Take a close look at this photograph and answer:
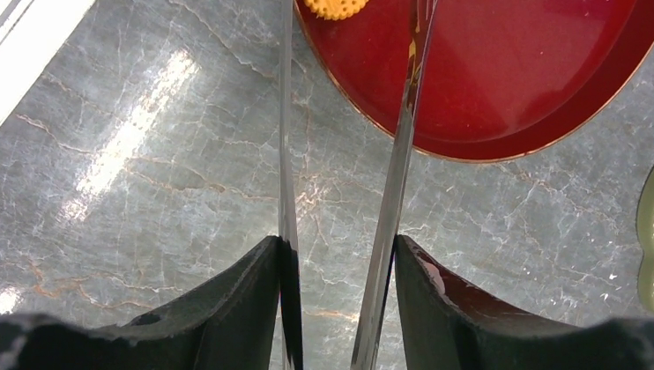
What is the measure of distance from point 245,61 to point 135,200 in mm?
113

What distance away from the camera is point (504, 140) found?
0.291 metres

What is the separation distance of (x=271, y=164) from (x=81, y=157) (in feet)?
0.373

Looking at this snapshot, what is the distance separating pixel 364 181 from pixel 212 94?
0.397 ft

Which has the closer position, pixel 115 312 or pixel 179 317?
pixel 179 317

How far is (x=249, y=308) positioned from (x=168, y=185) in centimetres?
18.2

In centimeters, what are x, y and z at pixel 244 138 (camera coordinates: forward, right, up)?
(25.4, -5.4, 3.0)

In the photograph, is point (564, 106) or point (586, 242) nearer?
point (564, 106)

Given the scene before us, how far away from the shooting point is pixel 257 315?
101 millimetres

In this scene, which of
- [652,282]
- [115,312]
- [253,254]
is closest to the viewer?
[253,254]

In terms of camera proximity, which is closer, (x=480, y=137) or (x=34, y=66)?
(x=34, y=66)

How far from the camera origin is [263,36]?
0.239m

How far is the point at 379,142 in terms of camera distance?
0.279 meters

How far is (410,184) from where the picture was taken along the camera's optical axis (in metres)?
0.295

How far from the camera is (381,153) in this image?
282 mm

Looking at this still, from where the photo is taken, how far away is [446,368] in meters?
0.072

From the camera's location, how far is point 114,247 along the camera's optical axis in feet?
0.834

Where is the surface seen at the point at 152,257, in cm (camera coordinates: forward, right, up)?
(26.2, -11.9, -5.0)

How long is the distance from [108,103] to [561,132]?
315 millimetres

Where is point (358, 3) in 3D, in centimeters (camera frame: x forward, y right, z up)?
(23.6, 1.9, 11.1)

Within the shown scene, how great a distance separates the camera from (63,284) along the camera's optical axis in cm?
25.3

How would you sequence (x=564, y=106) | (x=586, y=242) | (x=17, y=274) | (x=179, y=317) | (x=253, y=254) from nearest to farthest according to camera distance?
(x=179, y=317)
(x=253, y=254)
(x=17, y=274)
(x=564, y=106)
(x=586, y=242)

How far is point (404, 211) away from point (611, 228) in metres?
0.236
